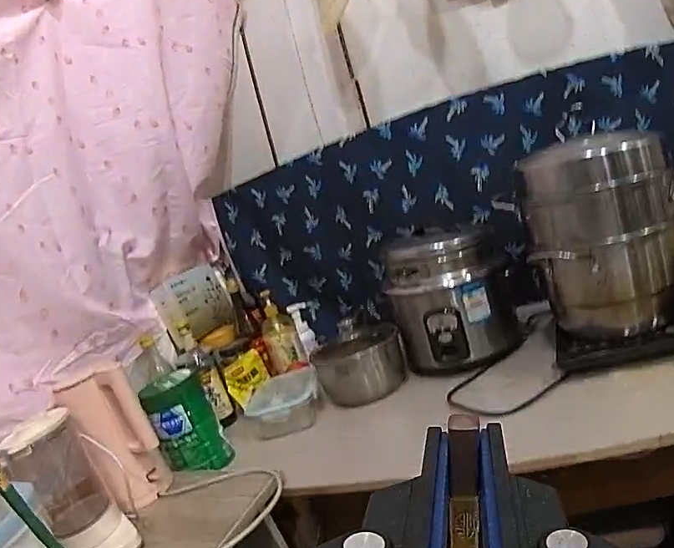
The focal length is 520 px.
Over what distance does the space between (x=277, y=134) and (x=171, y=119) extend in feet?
1.010

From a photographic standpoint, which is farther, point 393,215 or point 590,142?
point 393,215

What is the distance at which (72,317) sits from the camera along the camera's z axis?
930mm

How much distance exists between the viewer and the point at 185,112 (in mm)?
1265

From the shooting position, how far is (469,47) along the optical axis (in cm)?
115.2

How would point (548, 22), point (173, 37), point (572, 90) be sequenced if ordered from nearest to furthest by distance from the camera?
1. point (572, 90)
2. point (548, 22)
3. point (173, 37)

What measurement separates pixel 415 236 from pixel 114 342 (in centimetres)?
67.6

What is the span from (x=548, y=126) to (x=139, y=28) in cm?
100.4

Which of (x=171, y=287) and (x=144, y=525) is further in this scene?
(x=171, y=287)

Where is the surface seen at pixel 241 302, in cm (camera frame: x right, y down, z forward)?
(-23.7, 6.7, 126.7)

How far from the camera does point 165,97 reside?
3.951ft

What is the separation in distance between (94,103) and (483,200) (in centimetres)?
93.5

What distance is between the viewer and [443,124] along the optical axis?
3.645ft

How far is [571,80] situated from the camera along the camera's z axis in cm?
97.8

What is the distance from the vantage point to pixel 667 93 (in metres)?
0.900

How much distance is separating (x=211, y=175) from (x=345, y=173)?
0.406 metres

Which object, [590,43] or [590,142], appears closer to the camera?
[590,142]

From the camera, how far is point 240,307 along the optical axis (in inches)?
49.83

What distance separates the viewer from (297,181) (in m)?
1.294

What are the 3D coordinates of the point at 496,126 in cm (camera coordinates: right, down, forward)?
(33.5, -32.8, 106.6)

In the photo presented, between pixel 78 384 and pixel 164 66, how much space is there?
2.675 feet

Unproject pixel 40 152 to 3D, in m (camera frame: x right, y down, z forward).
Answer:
(-0.629, -0.254, 0.927)

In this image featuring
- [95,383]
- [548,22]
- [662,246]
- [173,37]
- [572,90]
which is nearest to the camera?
[662,246]
